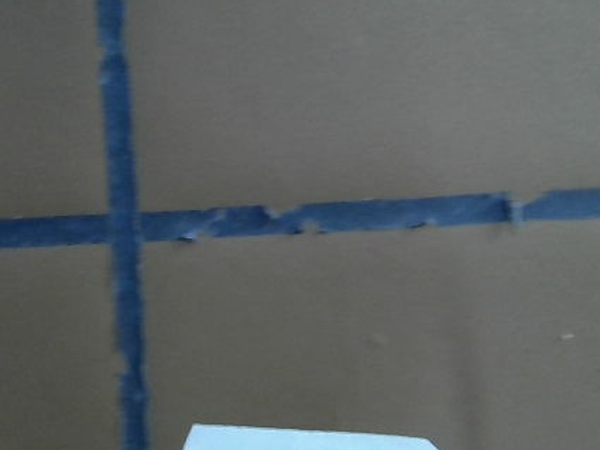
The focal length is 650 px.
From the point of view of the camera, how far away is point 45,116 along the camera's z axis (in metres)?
0.214

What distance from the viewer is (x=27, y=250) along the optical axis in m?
0.209

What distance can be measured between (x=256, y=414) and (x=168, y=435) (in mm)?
29

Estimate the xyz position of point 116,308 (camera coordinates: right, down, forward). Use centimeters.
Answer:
(-6.0, 2.7, 20.8)

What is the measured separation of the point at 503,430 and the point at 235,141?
4.99 inches

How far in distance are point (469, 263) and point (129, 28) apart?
0.448ft

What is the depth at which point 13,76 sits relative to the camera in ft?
0.706

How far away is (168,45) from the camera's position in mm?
218

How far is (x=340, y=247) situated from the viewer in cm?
21.4

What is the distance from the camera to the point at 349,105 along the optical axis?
219mm

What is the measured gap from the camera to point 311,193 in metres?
0.215

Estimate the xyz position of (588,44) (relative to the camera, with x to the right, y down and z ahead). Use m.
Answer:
(0.094, -0.059, 0.224)

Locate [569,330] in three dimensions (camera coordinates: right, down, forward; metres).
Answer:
(0.086, 0.034, 0.214)

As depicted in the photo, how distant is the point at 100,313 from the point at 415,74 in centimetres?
13.0

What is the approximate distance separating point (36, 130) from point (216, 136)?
61mm

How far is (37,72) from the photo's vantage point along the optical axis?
0.216 meters

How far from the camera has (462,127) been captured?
8.65 inches

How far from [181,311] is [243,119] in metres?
0.067
